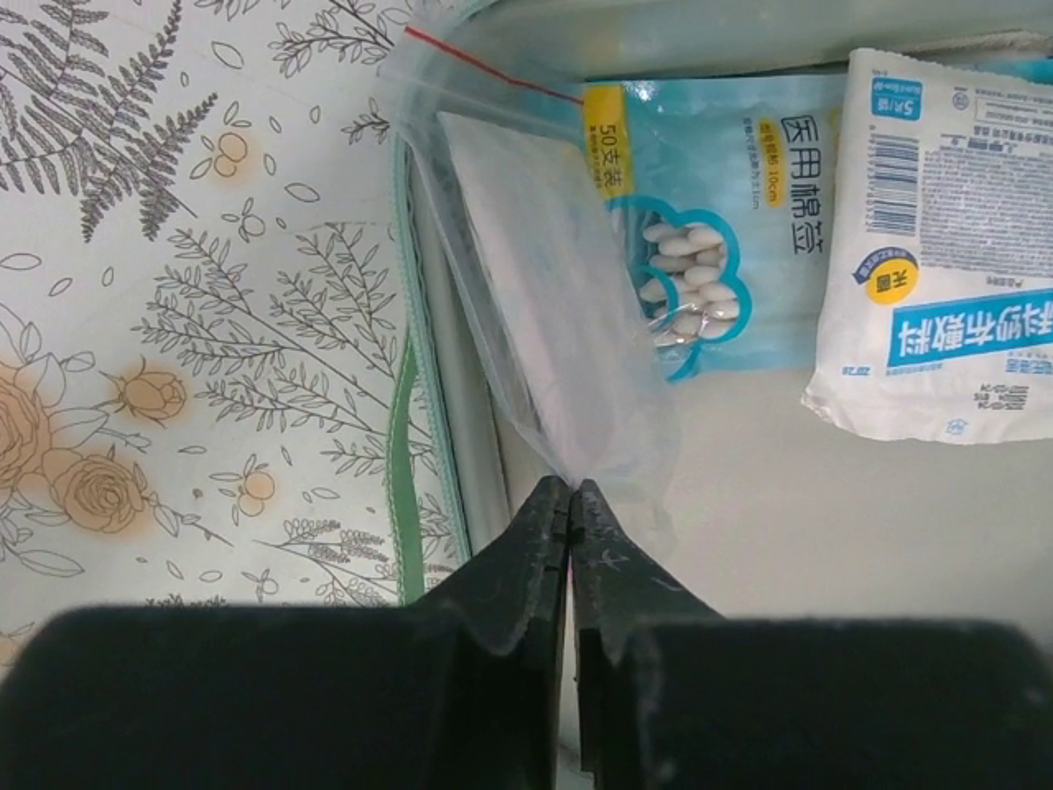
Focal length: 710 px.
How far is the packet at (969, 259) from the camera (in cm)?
20.5
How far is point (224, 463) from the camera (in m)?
0.237
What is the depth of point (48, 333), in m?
0.224
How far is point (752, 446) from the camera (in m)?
0.242
